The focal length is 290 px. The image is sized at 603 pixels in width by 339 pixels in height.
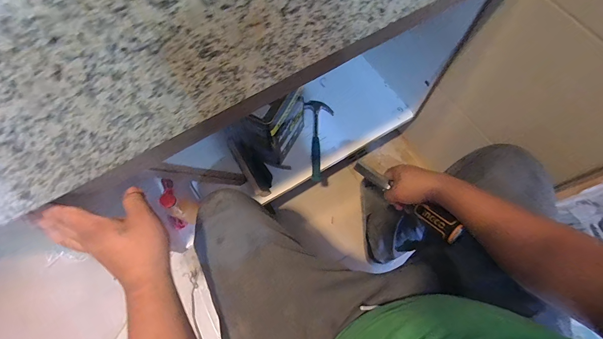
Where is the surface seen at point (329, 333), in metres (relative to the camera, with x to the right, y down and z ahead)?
(0.036, 0.217, 0.381)

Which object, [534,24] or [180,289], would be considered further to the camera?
[180,289]

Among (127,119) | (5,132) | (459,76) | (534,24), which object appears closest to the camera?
(5,132)

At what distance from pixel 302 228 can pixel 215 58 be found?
741 millimetres

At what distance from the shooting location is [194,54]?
9.81 inches

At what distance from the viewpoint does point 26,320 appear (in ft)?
2.830

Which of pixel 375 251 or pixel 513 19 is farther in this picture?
pixel 375 251

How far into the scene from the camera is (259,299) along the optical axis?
0.387 metres

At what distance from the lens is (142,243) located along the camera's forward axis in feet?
1.027

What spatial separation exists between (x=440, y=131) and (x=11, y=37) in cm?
86.6

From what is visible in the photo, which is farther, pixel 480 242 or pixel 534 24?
pixel 534 24

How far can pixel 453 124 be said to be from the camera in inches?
30.75

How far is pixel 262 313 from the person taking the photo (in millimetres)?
381

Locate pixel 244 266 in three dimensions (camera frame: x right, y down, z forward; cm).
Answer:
(-8.0, 13.4, 39.8)

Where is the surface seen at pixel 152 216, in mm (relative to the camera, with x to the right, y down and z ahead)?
(-173, 55, 334)

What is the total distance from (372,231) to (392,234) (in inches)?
2.65

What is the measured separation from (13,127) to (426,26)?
29.18 inches

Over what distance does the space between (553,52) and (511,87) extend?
0.122 metres

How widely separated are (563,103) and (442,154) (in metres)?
0.333

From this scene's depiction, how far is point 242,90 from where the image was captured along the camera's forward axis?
31.9 cm

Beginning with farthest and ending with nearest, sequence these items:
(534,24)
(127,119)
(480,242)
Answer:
(534,24)
(480,242)
(127,119)

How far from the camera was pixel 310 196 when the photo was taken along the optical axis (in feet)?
3.128

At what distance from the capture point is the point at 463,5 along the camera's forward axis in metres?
0.571
